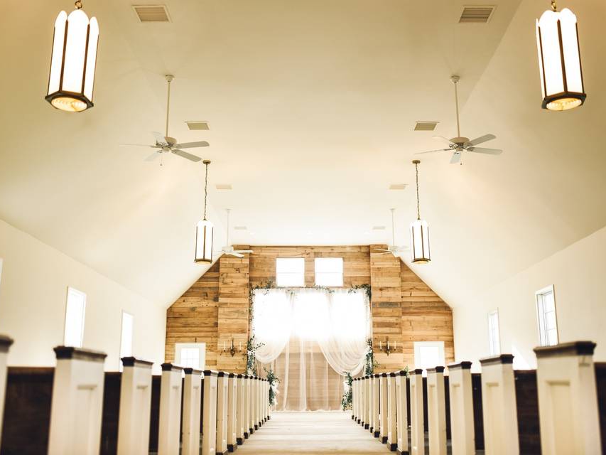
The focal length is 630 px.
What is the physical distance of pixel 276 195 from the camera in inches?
461

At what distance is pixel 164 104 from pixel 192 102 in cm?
36

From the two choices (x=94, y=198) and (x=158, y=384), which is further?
(x=94, y=198)

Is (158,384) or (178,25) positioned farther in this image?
(178,25)

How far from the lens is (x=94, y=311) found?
10.6m

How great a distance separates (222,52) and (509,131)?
3475mm

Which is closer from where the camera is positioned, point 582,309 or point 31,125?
point 31,125

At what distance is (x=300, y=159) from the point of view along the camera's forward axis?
968cm

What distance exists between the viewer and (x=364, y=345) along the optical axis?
611 inches

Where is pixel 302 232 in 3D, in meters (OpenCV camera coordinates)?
(-0.02, 0.13, 14.89)

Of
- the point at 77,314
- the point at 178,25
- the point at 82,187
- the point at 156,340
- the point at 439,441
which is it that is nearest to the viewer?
the point at 439,441

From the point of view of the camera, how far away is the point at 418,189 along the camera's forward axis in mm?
10646

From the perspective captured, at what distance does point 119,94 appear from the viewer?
6936 millimetres

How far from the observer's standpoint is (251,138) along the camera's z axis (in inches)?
347

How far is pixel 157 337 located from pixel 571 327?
9.52 meters

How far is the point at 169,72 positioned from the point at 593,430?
18.5ft

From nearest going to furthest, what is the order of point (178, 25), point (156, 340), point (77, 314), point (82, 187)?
point (178, 25)
point (82, 187)
point (77, 314)
point (156, 340)

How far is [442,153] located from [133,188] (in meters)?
4.56

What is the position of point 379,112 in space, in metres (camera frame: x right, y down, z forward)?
(0.97, -1.45, 7.92)

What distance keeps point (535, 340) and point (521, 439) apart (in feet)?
21.7

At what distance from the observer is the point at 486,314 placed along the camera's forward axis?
13073 millimetres

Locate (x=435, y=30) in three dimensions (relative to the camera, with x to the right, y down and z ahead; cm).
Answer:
(128, -189, 604)

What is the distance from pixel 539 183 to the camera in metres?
8.00
